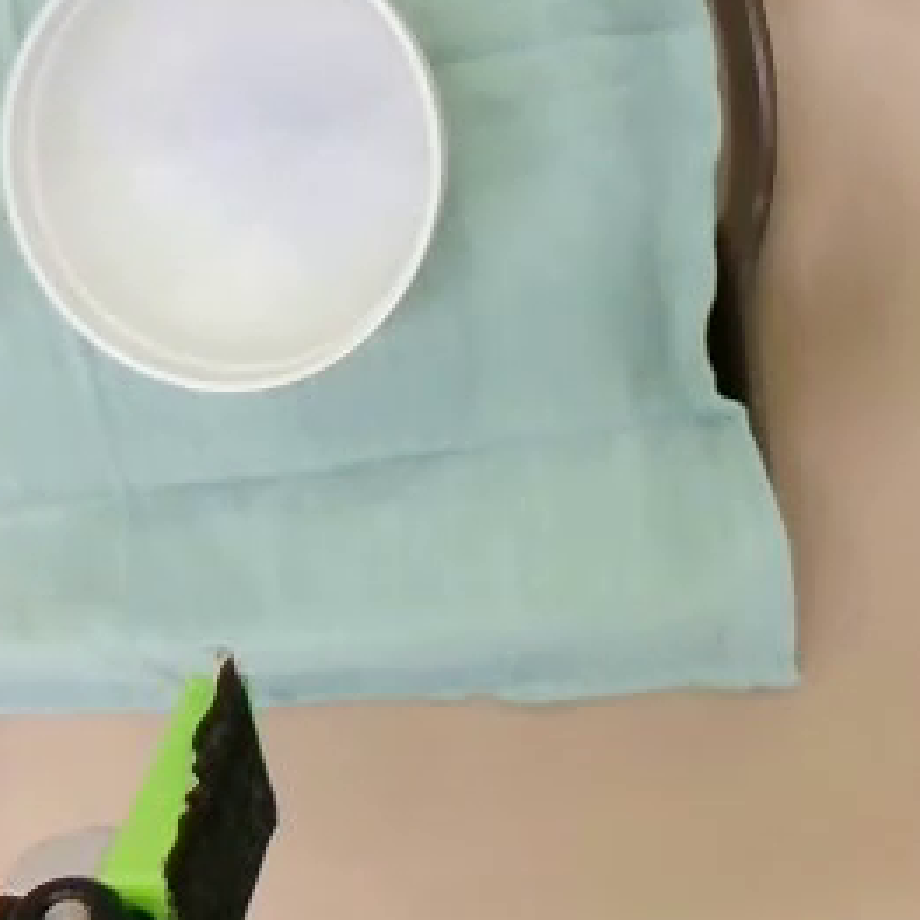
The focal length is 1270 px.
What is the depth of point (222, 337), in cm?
32.1
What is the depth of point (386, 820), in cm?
40.2
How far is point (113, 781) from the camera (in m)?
0.414
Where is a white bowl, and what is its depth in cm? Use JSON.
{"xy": [222, 152], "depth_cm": 33.1}
